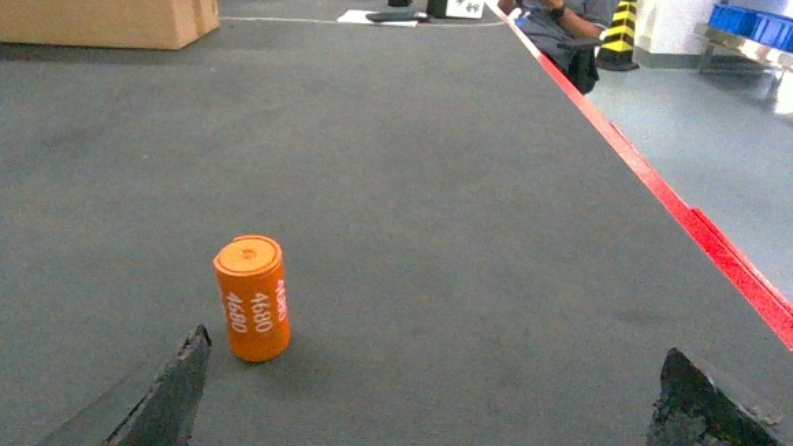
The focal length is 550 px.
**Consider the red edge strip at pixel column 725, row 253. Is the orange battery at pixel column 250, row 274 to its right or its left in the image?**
Left.

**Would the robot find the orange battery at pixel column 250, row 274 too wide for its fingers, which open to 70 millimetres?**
No.

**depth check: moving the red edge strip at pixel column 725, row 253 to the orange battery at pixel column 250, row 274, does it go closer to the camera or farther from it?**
Closer.

